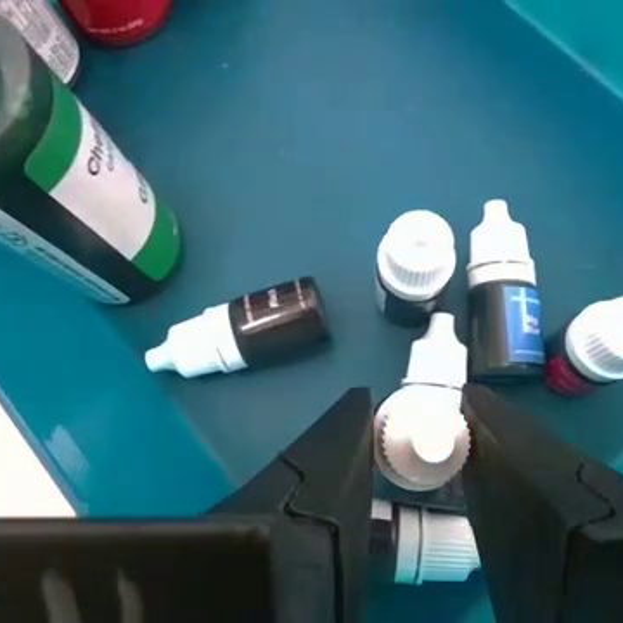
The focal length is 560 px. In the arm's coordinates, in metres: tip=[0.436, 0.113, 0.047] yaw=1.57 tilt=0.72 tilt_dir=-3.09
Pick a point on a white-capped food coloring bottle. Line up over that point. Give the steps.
White-capped food coloring bottle: at (421, 438)
Spot straight below the gripper: (422, 414)
Gap right in the picture ≈ -0.001 m
Gap up in the picture ≈ -0.007 m
Picture right, in the arm's axes = (cos(yaw), sin(yaw)) = (cos(1.57), sin(1.57)) = (0.001, 1.000)
Picture up, in the arm's axes = (-sin(yaw), cos(yaw)) = (-1.000, 0.001)
Move = gap right · picture right + gap up · picture up = -0.001 · (0.001, 1.000) + (-0.007) · (-1.000, 0.001) = (0.007, -0.001) m
New position = tip + move = (0.436, 0.113) + (0.007, -0.001) = (0.443, 0.112) m
Distance to move = √(0.007² + (-0.001)²) = 0.007 m
Already lined up (within 0.02 m)? 0.007 < 0.02, so yes
